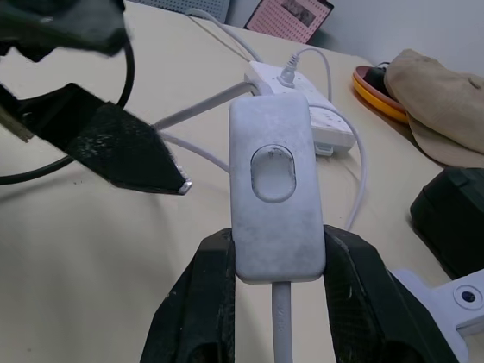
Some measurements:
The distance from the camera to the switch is 9.3 cm.
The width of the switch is 1.2 cm.
